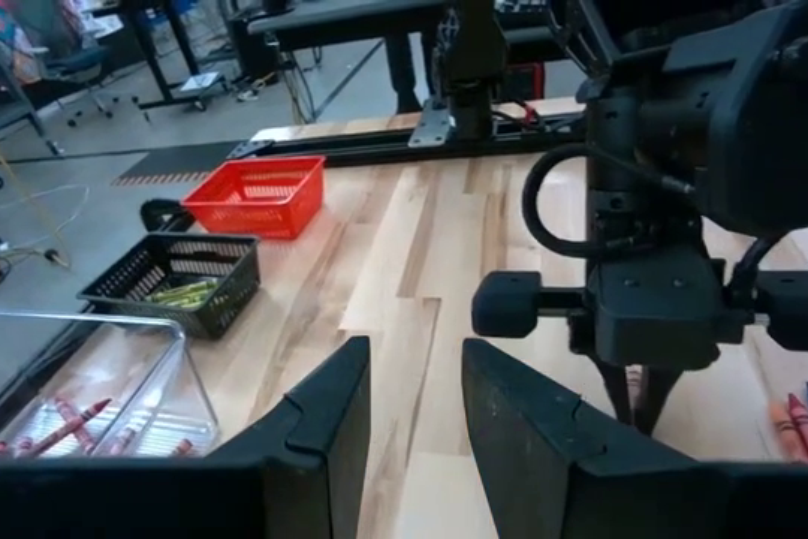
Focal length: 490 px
Does the orange crayon located at x=793, y=448 have to move left or right to be centred horizontally in the picture?
Answer: Left
Up or down: which image direction moves the gripper away from the orange crayon located at x=793, y=448?
Answer: Up
Does 5 cm of forward motion undershoot the orange crayon located at x=793, y=448, in terms of where the gripper's fingertips end up? Return a boolean.
Answer: True
